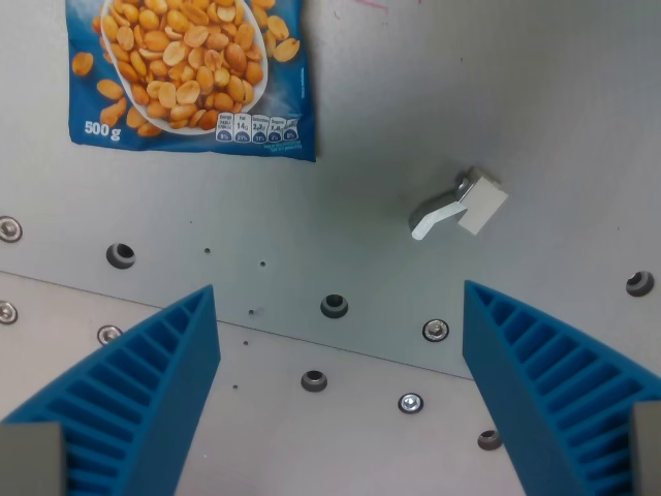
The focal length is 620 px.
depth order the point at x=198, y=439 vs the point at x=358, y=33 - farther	point at x=198, y=439
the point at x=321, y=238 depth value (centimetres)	40
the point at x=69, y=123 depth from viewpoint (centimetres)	36
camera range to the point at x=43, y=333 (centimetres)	43
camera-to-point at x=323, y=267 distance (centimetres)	41
